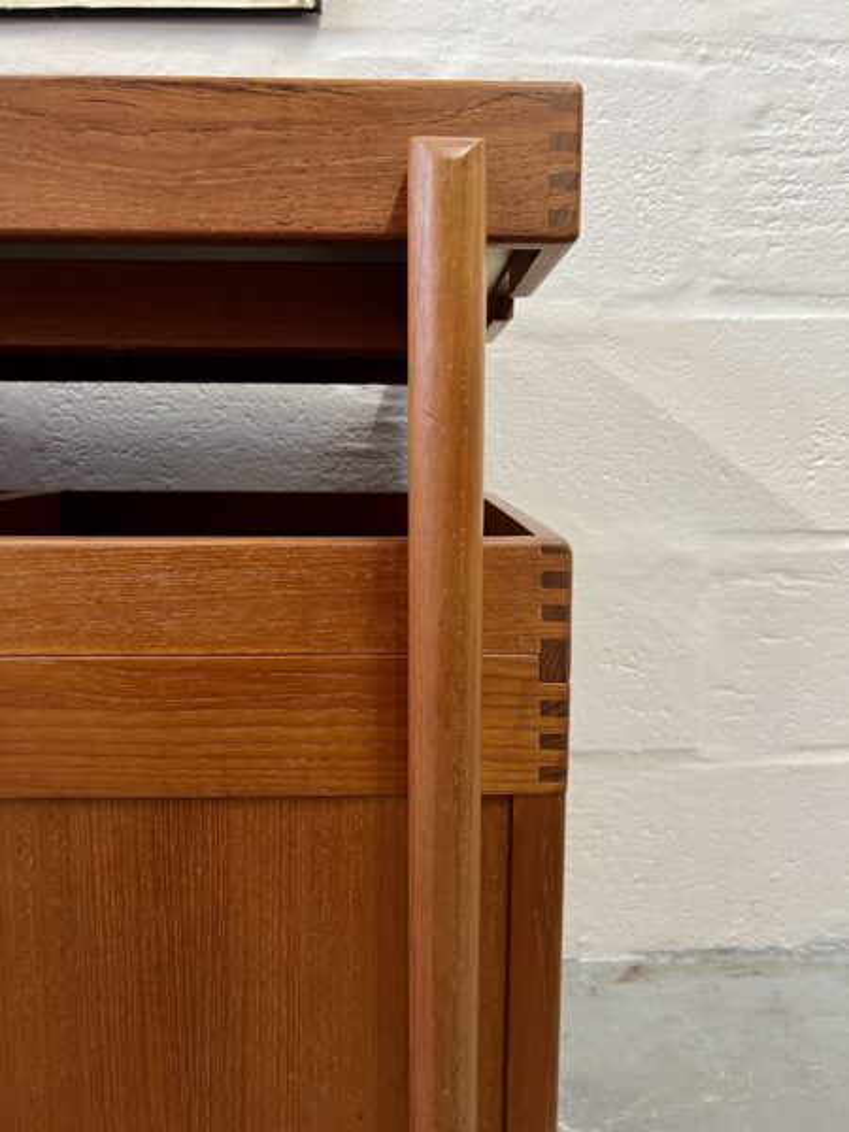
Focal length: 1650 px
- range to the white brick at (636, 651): 160.2 cm
